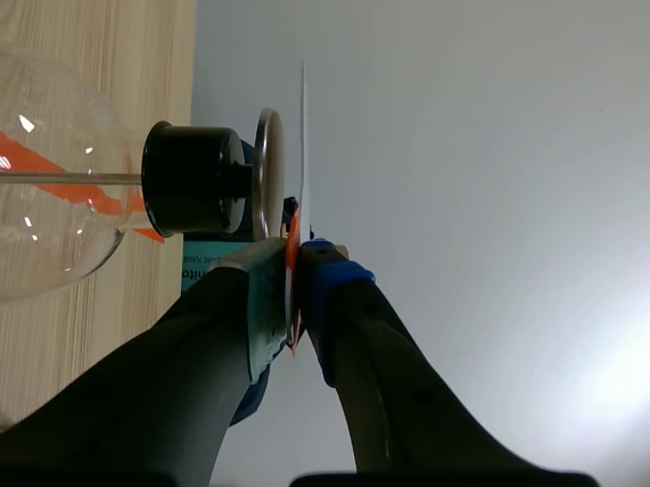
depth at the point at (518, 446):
1702 millimeters.
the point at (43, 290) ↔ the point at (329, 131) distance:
791 millimeters.
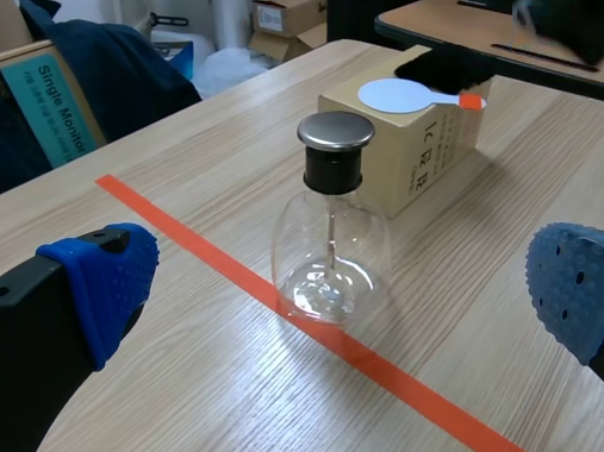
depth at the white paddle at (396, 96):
424 millimeters.
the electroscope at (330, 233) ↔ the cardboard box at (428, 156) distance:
180 millimeters.
